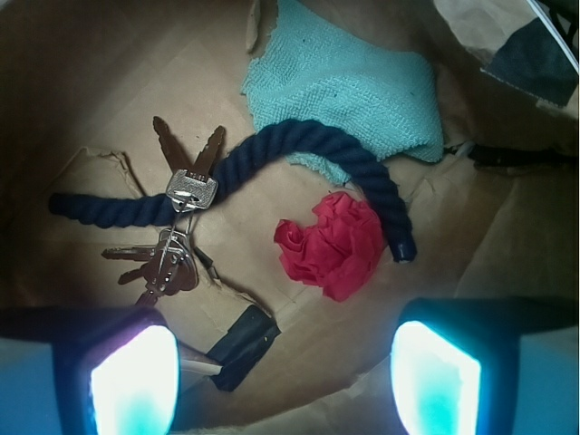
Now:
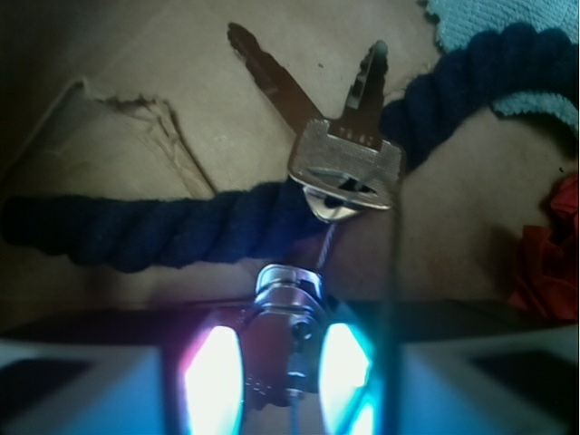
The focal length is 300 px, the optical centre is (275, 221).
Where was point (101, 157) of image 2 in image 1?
[94, 176]
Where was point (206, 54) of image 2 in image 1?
[143, 130]
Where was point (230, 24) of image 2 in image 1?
[154, 117]
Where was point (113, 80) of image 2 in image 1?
[100, 141]
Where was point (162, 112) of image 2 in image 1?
[122, 158]
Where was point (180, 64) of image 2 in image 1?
[131, 135]
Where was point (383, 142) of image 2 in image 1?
[208, 179]
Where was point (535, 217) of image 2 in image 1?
[311, 216]
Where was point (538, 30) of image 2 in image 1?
[301, 120]
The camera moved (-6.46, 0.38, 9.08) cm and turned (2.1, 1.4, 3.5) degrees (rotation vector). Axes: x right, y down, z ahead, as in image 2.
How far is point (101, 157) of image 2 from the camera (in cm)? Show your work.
Match in image 1: (94, 176)
Lens distortion: too large to triangulate
Depth by eye ≈ 7.7 cm
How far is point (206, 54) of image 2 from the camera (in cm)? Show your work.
Match in image 1: (143, 130)
Lens distortion: small
With the camera's turn undone = (143, 130) rotated by (-2.1, -1.4, -3.5) degrees = (131, 149)
Parallax in y = 149 − 54 = 95 px
Pixels from centre = 149 − 221 = -72 px
Depth = (focal length × move down − pixels from centre × move ahead) / parallax = (300 × 0.38 − (-72) × 9.08) / 95 = (114 − (-653.76)) / 95 = 767.76 / 95 = 8.1 cm
